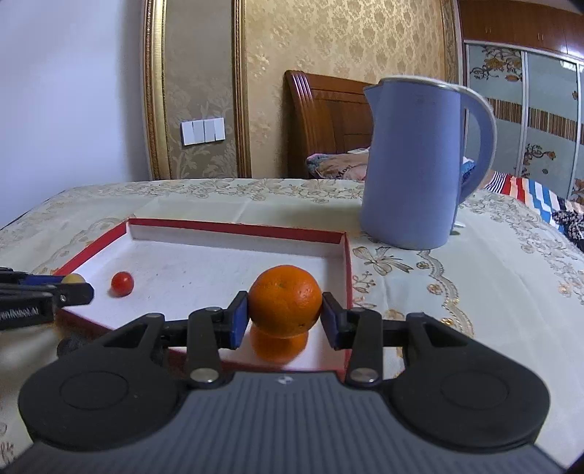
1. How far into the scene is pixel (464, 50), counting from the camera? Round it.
Around 227 cm.
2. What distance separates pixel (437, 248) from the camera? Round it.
Around 34 cm.
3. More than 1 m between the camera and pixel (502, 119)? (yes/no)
Yes.
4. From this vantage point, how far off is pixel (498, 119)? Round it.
Around 230 cm.
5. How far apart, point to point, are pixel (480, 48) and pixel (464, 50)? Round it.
Around 24 cm.
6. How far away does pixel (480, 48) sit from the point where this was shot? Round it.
Around 209 cm.
